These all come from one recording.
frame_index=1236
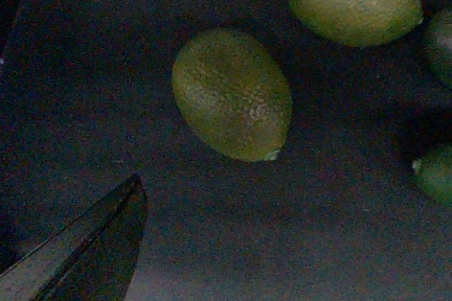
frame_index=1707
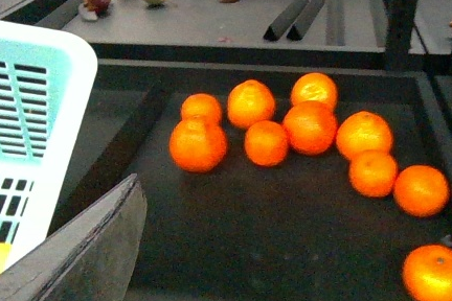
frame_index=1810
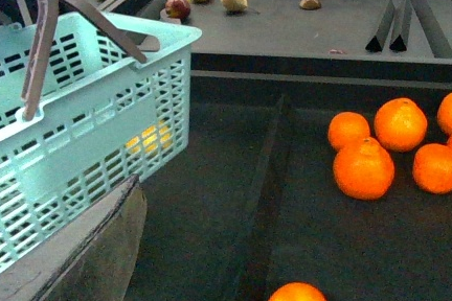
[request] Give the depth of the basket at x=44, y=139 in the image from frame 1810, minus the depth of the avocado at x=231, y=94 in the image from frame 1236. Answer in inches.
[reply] 7.1 in.
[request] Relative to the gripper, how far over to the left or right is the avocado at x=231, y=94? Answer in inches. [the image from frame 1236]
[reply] 1.2 in to the left.
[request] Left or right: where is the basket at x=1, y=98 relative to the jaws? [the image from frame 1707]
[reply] Left.
